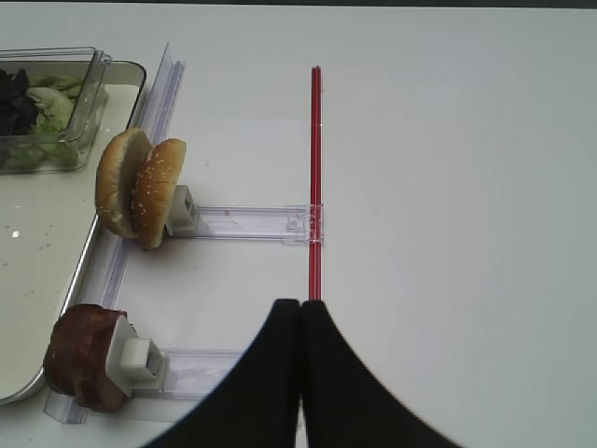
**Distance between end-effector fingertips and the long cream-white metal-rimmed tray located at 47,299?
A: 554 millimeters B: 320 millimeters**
B

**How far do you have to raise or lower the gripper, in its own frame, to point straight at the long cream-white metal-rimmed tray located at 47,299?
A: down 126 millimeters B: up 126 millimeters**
A

